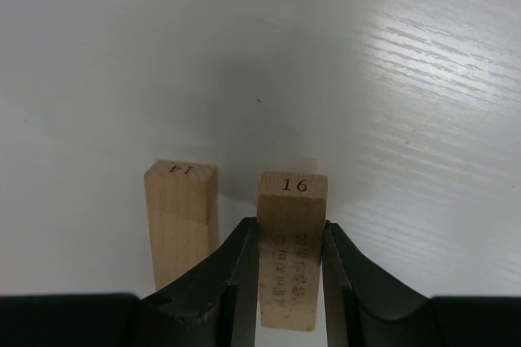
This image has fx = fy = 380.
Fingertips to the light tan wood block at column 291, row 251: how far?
around 1.2 cm
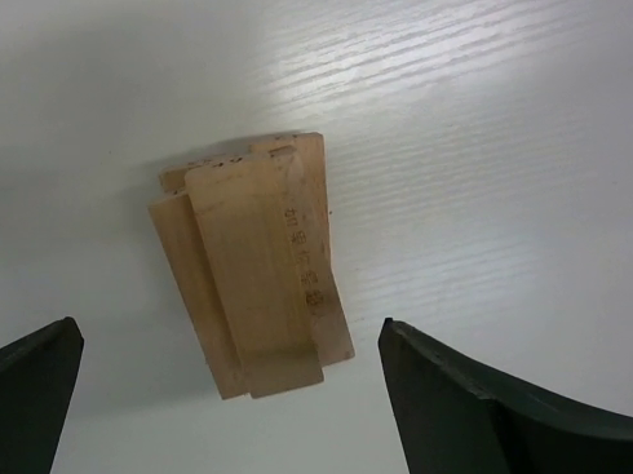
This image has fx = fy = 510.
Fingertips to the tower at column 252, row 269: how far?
around 2.3 cm
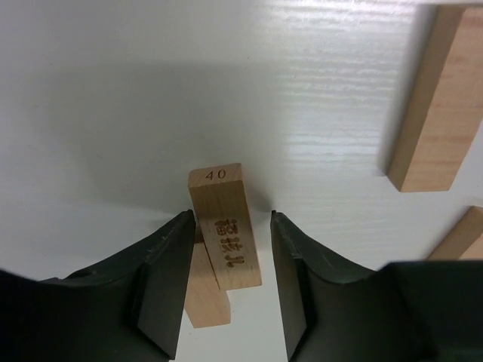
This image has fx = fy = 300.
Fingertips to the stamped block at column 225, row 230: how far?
around 1.1 cm
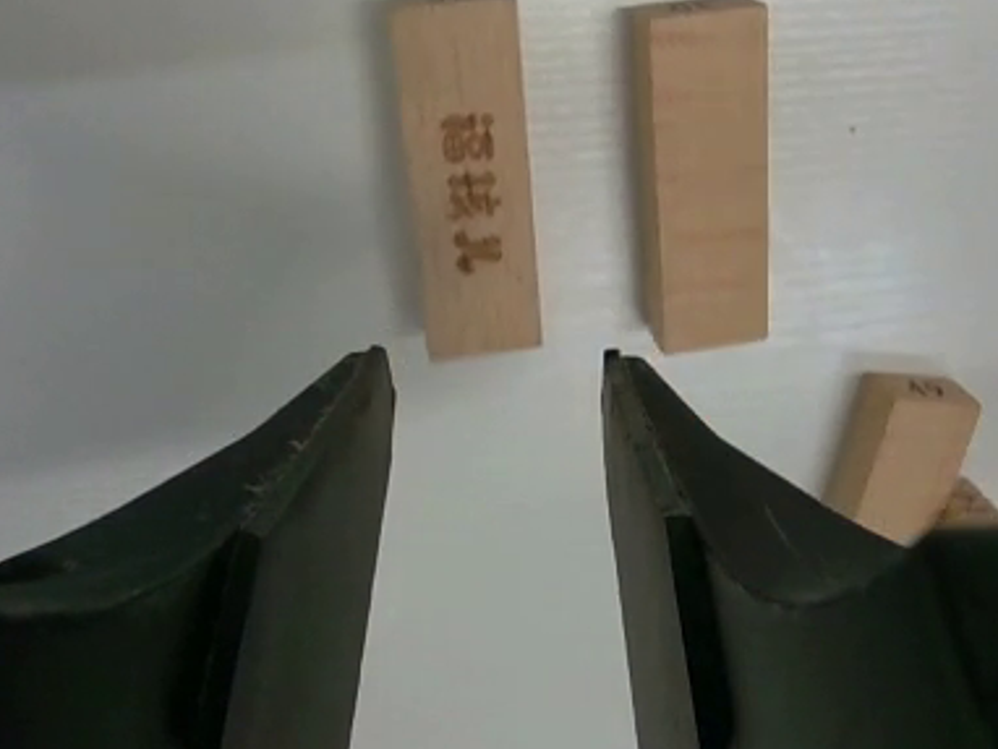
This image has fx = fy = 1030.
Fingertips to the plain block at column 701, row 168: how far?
around 8.2 cm
